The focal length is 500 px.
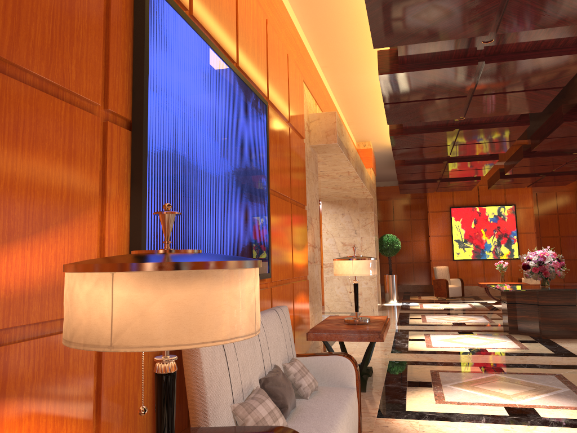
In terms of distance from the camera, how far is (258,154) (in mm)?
3850

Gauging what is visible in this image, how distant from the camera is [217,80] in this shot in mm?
3084

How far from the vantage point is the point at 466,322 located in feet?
31.7

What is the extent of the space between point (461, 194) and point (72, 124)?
15.9 m

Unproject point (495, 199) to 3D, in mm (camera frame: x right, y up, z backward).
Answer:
(6668, -108, -16078)

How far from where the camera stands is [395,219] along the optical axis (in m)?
18.9

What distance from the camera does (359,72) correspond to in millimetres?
7873

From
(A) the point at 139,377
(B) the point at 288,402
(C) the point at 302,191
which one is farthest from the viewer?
(C) the point at 302,191

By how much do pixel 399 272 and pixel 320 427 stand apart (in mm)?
16554

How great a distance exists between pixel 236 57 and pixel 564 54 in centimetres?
356

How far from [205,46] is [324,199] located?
952 cm

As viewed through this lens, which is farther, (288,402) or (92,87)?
(288,402)

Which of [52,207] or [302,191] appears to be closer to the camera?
[52,207]

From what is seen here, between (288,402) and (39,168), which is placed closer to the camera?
(39,168)

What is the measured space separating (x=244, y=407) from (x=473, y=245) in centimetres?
1500

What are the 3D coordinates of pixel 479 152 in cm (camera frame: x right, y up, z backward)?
(376, 86, -981)

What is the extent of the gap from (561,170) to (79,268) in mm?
13197

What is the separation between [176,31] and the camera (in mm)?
2552

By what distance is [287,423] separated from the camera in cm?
268

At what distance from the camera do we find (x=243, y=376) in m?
2.52

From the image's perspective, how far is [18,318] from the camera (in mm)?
1502

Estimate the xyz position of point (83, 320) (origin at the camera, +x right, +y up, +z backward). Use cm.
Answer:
(-41, -25, -101)

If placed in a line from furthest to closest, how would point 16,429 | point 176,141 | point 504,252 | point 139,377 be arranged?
1. point 504,252
2. point 176,141
3. point 139,377
4. point 16,429
